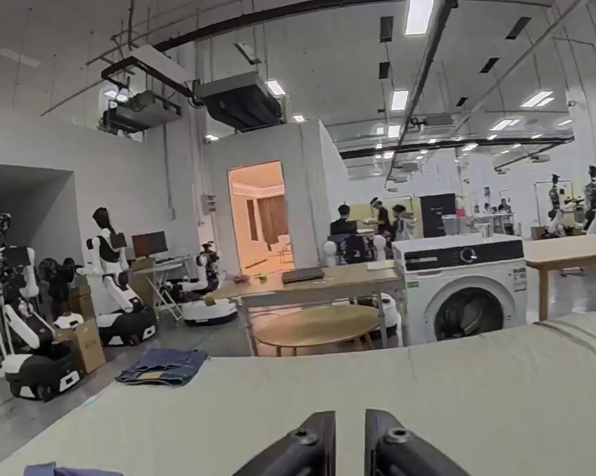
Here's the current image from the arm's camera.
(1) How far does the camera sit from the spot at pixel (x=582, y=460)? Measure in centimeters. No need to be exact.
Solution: 32 centimeters
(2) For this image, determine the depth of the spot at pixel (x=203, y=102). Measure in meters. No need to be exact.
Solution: 5.28 meters
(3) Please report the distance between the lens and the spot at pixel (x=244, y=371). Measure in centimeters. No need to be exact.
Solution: 103 centimeters
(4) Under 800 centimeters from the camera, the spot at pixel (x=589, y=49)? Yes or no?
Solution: yes
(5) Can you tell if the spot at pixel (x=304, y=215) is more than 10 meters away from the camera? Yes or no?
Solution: no
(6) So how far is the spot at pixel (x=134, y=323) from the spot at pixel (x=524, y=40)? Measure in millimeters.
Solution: 9511 millimeters
